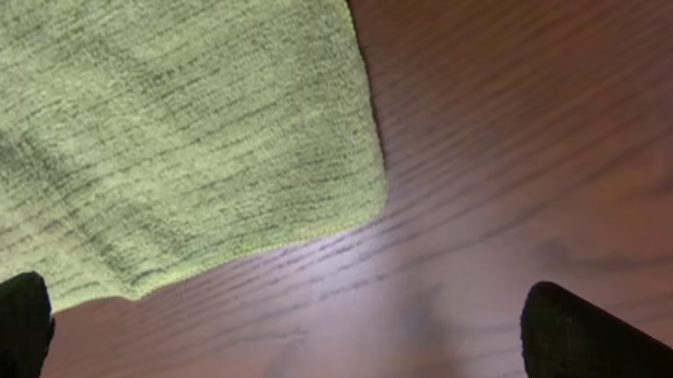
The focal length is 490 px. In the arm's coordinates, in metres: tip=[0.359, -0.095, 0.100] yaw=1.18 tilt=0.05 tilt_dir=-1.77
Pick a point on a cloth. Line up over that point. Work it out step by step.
Cloth: pixel (91, 116)
Where the gripper would land: (297, 108)
Offset right in the image ≈ -0.087 m
Offset up in the image ≈ -0.008 m
Image right, in the arm's axes = (cos(yaw), sin(yaw)) = (cos(1.18), sin(1.18)) = (0.381, 0.925)
Image up, in the arm's axes = (-sin(yaw), cos(yaw)) = (-0.925, 0.381)
Move = offset right × image right + offset up × image up = -0.087 × (0.381, 0.925) + (-0.008) × (-0.925, 0.381) = (-0.026, -0.084) m
Target = tip + move = (0.359, -0.095) + (-0.026, -0.084) = (0.333, -0.179) m
Length of the move = √((-0.026)² + (-0.084)²) = 0.088 m
Already lined up (within 0.02 m)? 0.088 ≥ 0.02, so no
